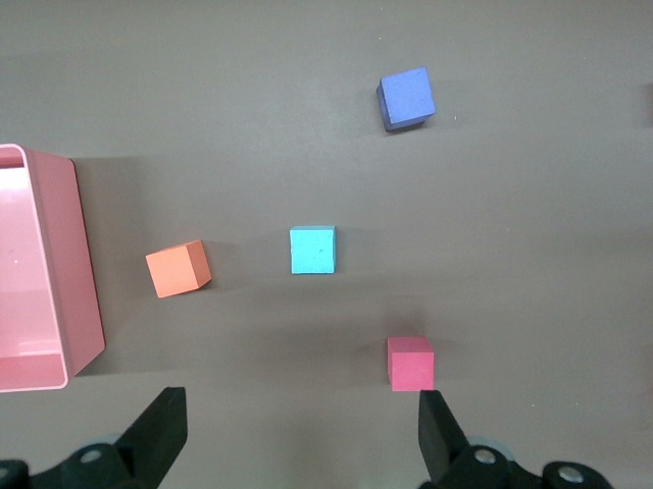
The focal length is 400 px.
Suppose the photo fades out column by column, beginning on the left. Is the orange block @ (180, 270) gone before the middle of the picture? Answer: Yes
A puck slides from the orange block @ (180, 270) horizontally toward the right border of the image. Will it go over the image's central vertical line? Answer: Yes
